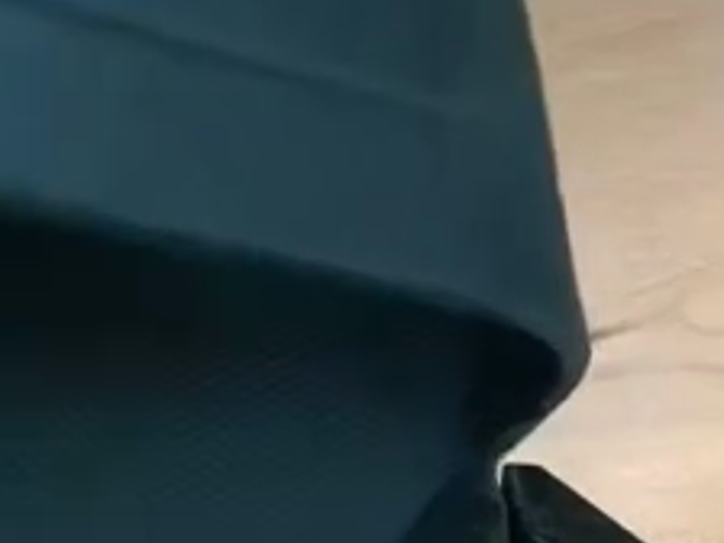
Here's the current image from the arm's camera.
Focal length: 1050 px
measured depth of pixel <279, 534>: 14.2 centimeters
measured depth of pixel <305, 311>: 14.7 centimeters
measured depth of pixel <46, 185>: 12.8 centimeters
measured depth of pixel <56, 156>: 12.9 centimeters
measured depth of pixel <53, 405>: 13.6 centimeters
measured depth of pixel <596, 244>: 19.0 centimeters
